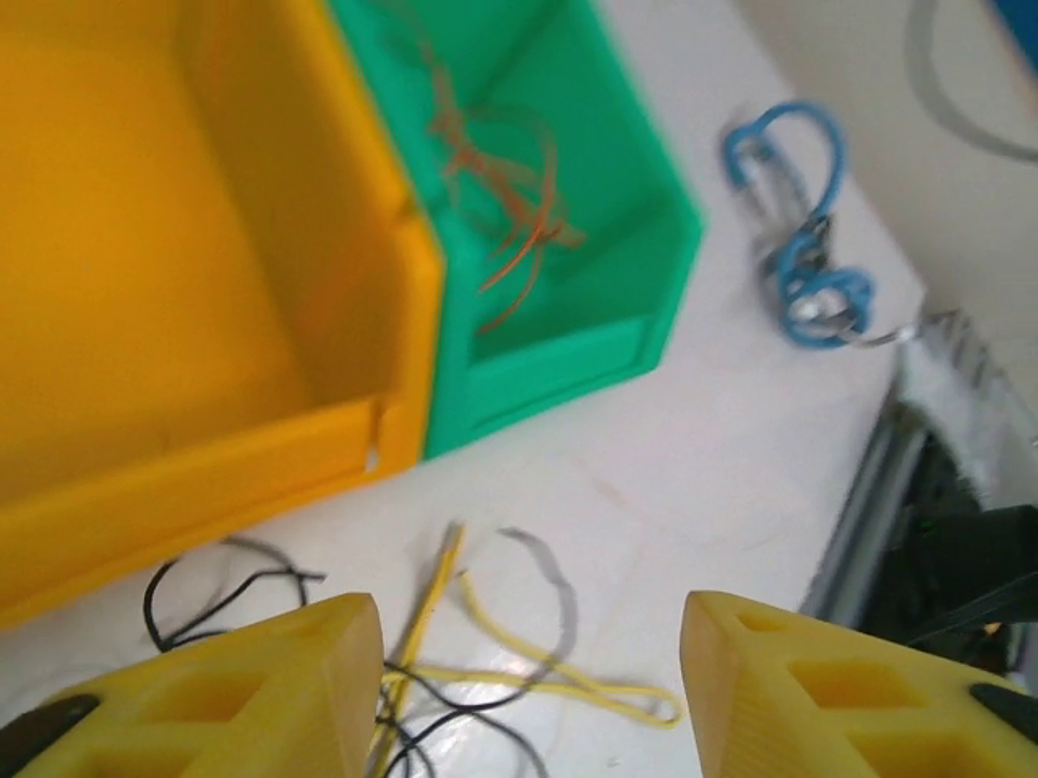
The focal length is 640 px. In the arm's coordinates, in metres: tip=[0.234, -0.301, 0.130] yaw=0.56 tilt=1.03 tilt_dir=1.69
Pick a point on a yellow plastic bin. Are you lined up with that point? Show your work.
Yellow plastic bin: at (221, 263)
Spot straight below the gripper: (299, 655)
Error right in the image ≈ -0.042 m
Error up in the image ≈ 0.115 m
Image right, in the arm's axes = (cos(yaw), sin(yaw)) = (cos(0.56), sin(0.56)) = (0.847, 0.531)
Image up, in the arm's axes = (-sin(yaw), cos(yaw)) = (-0.531, 0.847)
Move = error right × image right + error up × image up = -0.042 × (0.847, 0.531) + 0.115 × (-0.531, 0.847) = (-0.097, 0.075) m
Target = tip + move = (0.234, -0.301) + (-0.097, 0.075) = (0.137, -0.226) m
Length of the move = √((-0.097)² + 0.075²) = 0.123 m
Lined up (within 0.02 m)? 0.123 ≥ 0.02, so no
